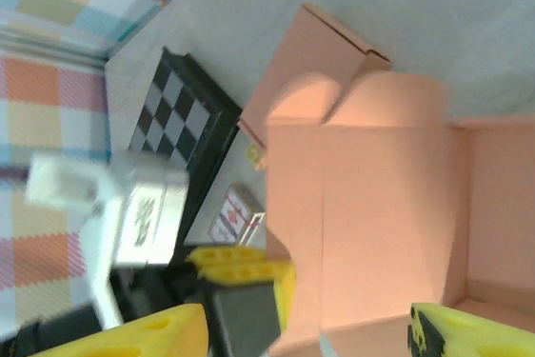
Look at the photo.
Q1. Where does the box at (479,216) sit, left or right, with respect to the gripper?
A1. right

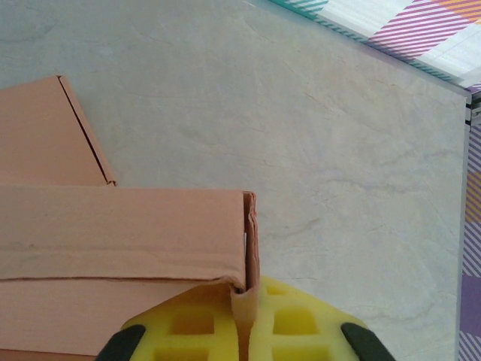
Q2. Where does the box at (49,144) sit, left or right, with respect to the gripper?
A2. left

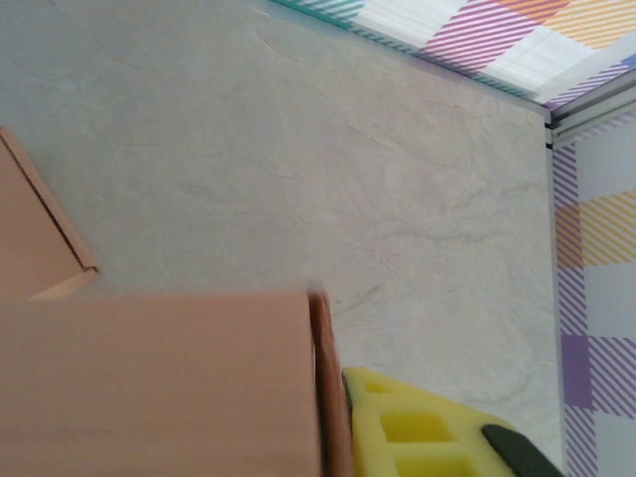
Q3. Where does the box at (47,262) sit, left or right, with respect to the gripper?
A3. left

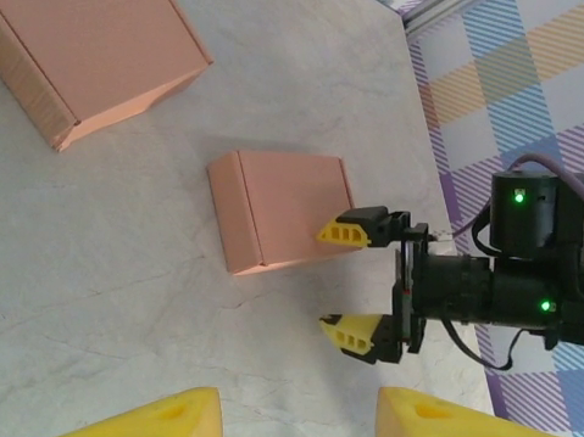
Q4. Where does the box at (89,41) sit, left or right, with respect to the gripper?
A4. left

